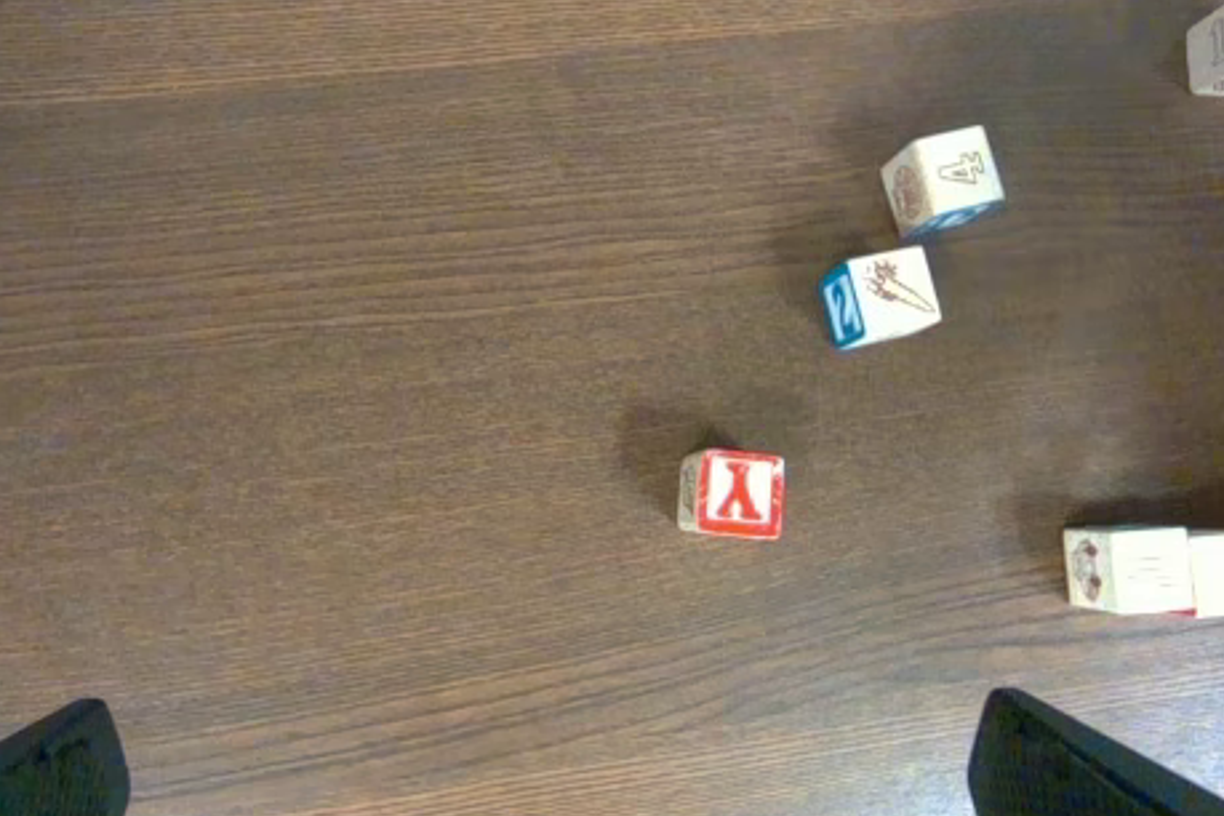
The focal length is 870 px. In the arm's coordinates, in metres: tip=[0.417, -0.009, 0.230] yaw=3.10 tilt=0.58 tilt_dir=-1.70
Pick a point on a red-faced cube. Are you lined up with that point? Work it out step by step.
Red-faced cube: pixel (732, 478)
Where the gripper would land: (513, 600)
Gap right in the picture ≈ 0.077 m
Gap up in the picture ≈ 0.045 m
Picture right, in the arm's axes = (cos(yaw), sin(yaw)) = (cos(3.10), sin(3.10)) = (-0.999, 0.042)
Picture up, in the arm's axes = (-sin(yaw), cos(yaw)) = (-0.042, -0.999)
Move = gap right × picture right + gap up × picture up = 0.077 × (-0.999, 0.042) + 0.045 × (-0.042, -0.999) = (-0.079, -0.042) m
Target = tip + move = (0.417, -0.009) + (-0.079, -0.042) = (0.338, -0.051) m
Length of the move = √((-0.079)² + (-0.042)²) = 0.089 m
Lined up (within 0.02 m)? 0.089 ≥ 0.02, so no
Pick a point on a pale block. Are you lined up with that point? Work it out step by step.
Pale block: pixel (881, 297)
Where the gripper would land: (513, 600)
Gap right in the picture ≈ 0.135 m
Gap up in the picture ≈ 0.115 m
Picture right, in the arm's axes = (cos(yaw), sin(yaw)) = (cos(3.10), sin(3.10)) = (-0.999, 0.042)
Picture up, in the arm's axes = (-sin(yaw), cos(yaw)) = (-0.042, -0.999)
Move = gap right × picture right + gap up × picture up = 0.135 × (-0.999, 0.042) + 0.115 × (-0.042, -0.999) = (-0.140, -0.109) m
Target = tip + move = (0.417, -0.009) + (-0.140, -0.109) = (0.277, -0.118) m
Length of the move = √((-0.140)² + (-0.109)²) = 0.177 m
Lined up (within 0.02 m)? 0.177 ≥ 0.02, so no
